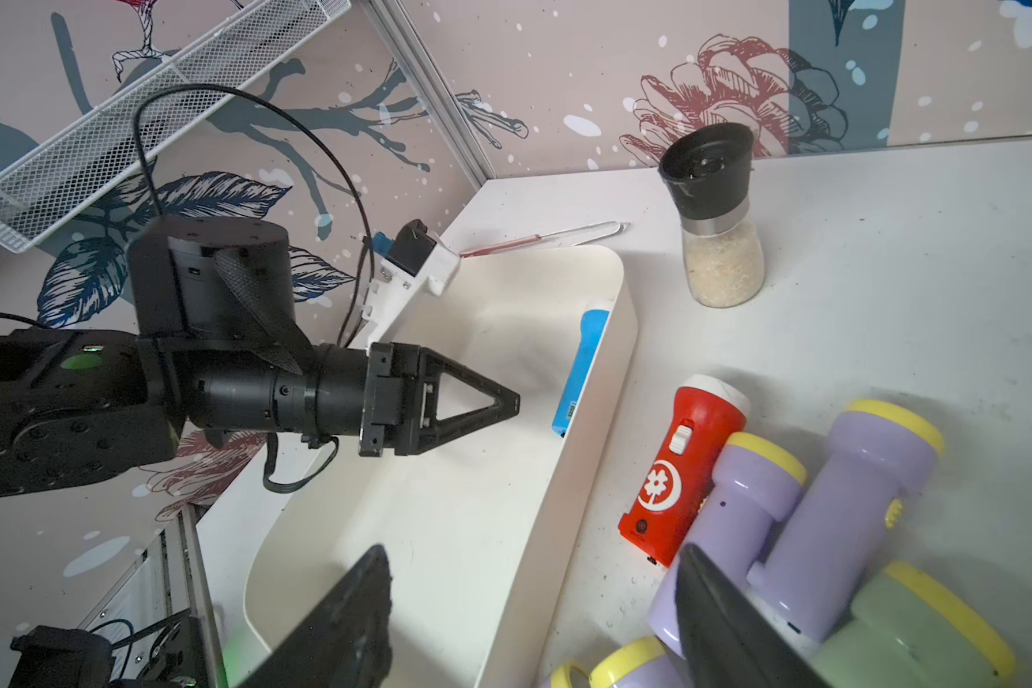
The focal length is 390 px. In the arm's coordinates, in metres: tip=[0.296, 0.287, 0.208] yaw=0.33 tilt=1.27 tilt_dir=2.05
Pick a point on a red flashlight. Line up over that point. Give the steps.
Red flashlight: at (711, 405)
Where the gripper would land: (668, 661)
Offset right in the picture ≈ 0.059 m
Offset up in the picture ≈ 0.123 m
Picture right, in the arm's axes = (cos(yaw), sin(yaw)) = (cos(0.33), sin(0.33)) = (0.946, 0.324)
Picture up, in the arm's axes = (-sin(yaw), cos(yaw)) = (-0.324, 0.946)
Move = offset right * picture right + offset up * picture up = 0.059 * (0.946, 0.324) + 0.123 * (-0.324, 0.946) = (0.016, 0.135) m
Target = tip + move = (0.296, 0.287) + (0.016, 0.135) = (0.312, 0.422) m
Length of the move = sqrt(0.016^2 + 0.135^2) = 0.136 m
Lined up already (within 0.02 m)? 0.136 >= 0.02, so no
